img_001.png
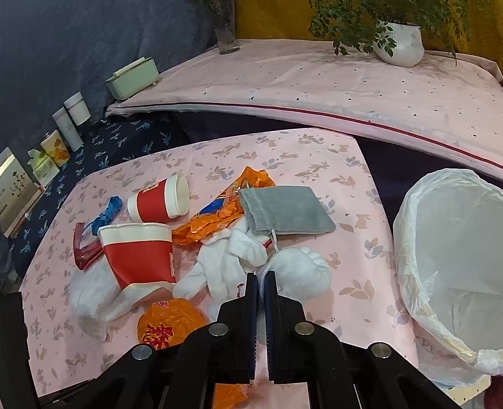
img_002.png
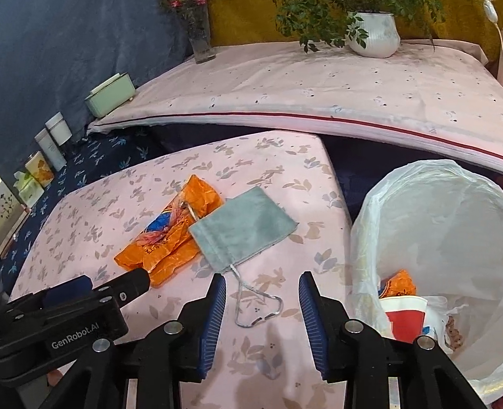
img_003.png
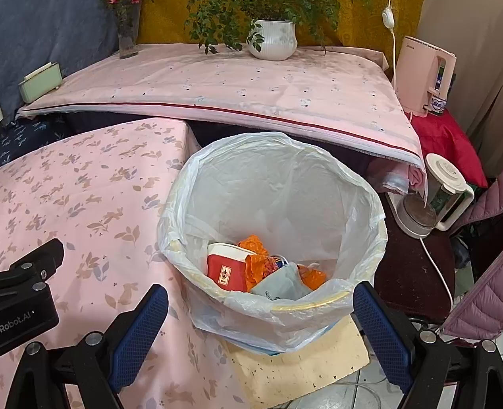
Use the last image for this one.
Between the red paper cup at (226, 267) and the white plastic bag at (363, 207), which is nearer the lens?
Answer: the white plastic bag
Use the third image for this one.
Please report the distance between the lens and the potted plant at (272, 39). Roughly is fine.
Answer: 616 mm
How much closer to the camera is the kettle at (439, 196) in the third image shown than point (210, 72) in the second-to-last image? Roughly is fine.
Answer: 235 mm
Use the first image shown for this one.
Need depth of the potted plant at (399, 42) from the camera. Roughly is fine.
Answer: 478 mm
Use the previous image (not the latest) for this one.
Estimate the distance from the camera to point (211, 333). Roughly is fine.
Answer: 83 mm
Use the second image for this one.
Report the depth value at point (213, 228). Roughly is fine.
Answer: 255 mm
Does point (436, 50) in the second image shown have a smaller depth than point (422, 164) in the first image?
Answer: no
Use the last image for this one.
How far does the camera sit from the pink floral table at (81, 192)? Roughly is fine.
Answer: 303 mm
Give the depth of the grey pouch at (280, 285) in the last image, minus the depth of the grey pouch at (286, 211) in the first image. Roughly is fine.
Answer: 70 mm
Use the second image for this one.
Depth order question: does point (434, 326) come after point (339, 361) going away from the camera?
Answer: yes
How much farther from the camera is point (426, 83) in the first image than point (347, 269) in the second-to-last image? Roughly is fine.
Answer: 238 mm
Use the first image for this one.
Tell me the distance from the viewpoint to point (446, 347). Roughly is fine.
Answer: 133 mm
